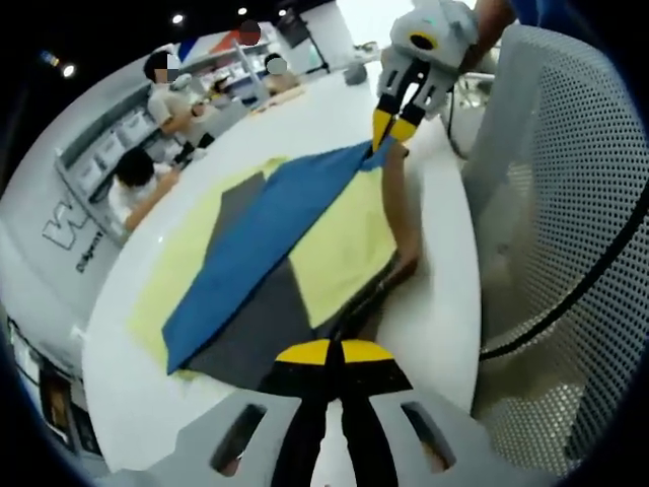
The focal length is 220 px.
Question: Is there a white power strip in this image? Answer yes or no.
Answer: no

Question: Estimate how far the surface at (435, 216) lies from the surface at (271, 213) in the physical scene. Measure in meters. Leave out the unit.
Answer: 0.180

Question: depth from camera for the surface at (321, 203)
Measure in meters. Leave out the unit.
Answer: 0.225

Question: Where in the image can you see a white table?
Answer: (436, 304)

